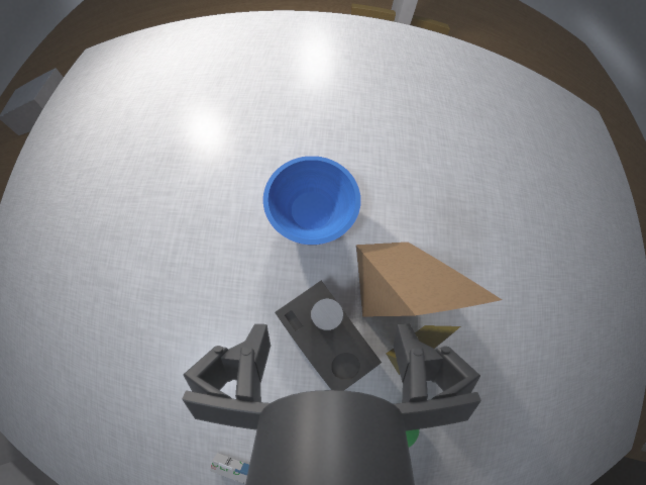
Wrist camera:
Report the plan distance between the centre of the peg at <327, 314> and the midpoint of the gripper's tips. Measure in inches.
0.5 inches

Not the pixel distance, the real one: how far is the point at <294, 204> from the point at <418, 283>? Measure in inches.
6.3 inches

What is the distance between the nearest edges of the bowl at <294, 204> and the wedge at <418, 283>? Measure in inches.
1.0 inches

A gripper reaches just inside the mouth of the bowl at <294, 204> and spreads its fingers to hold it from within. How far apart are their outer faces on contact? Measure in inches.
3.3 inches

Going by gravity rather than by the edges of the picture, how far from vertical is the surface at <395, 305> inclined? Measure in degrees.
0 degrees

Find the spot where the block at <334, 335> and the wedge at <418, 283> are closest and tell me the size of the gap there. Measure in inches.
0.6 inches

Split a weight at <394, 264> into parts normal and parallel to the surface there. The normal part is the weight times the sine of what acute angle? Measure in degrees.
28 degrees

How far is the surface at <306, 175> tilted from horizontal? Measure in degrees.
56 degrees

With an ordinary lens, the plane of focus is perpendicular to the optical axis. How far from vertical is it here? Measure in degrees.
74 degrees

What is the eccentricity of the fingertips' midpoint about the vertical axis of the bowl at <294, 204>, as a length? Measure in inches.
4.8 inches

